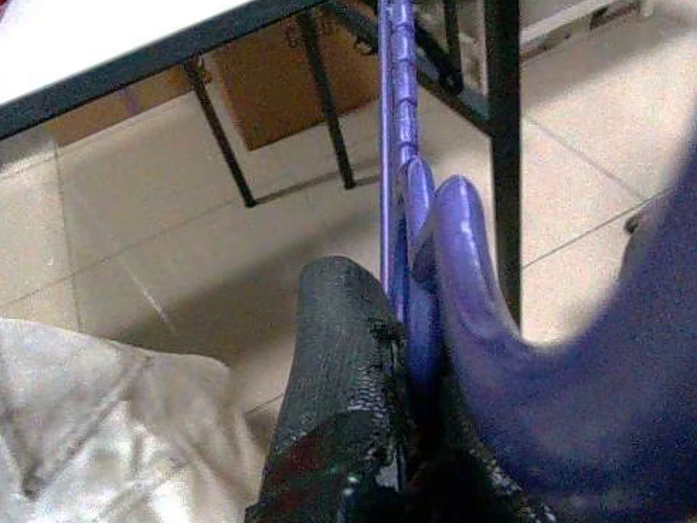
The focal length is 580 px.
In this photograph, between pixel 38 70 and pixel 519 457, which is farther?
pixel 38 70

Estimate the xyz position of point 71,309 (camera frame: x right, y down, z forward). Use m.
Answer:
(-0.539, 0.094, 1.129)

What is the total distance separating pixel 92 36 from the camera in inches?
12.73

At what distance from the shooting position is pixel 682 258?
5.2cm

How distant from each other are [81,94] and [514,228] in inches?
18.67

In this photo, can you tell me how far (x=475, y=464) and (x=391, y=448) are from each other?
10 mm

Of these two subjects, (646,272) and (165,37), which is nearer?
(646,272)

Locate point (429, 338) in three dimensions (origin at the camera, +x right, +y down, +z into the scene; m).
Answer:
(0.011, 0.010, 0.075)

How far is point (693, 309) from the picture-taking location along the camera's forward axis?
5.1cm

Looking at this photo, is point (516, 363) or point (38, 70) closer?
point (516, 363)

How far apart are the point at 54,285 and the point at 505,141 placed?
99.4 centimetres

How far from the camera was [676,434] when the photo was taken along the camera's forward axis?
51 mm

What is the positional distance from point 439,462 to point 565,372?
1.8 centimetres

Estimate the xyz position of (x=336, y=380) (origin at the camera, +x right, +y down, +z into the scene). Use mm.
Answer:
(-1, 13, 65)

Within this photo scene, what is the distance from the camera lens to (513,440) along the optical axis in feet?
0.20

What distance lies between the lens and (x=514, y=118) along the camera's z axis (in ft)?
1.77

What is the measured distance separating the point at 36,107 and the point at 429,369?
0.29m

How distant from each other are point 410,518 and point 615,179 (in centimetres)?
114.5

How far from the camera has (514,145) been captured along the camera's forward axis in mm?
563

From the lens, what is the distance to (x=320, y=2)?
335 mm

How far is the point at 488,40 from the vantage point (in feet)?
1.60
